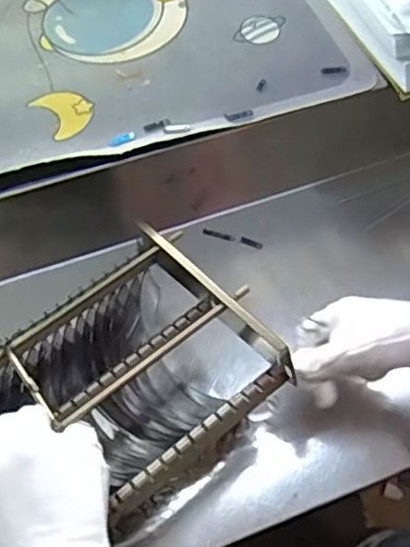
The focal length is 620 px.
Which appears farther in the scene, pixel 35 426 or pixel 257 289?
pixel 257 289

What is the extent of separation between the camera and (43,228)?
65.3 cm

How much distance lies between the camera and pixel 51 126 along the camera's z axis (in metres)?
0.550

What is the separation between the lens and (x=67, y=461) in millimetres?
395

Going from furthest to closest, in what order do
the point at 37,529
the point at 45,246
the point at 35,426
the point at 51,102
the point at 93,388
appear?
the point at 45,246
the point at 51,102
the point at 93,388
the point at 35,426
the point at 37,529

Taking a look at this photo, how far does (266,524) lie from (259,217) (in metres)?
0.300

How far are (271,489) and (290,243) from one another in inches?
9.72

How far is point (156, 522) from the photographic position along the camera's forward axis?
559 mm

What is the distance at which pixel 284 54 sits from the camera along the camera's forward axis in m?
0.601

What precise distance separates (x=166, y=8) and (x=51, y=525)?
0.490 metres

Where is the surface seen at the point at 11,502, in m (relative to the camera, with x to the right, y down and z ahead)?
(-0.111, 0.129, 0.372)

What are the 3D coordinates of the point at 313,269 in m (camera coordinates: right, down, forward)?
(0.116, -0.006, 0.674)

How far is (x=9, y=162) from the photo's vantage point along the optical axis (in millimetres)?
528

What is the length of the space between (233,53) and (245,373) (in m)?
0.316

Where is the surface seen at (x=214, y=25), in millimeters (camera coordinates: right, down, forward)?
(11, -258, 619)

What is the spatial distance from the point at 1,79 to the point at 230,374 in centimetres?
36.1

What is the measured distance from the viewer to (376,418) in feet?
2.115

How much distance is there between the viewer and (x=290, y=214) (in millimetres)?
691

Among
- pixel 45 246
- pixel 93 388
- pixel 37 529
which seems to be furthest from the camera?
pixel 45 246

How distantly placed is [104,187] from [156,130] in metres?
0.131

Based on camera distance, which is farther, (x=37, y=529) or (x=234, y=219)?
(x=234, y=219)

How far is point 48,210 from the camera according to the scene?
65.1 cm
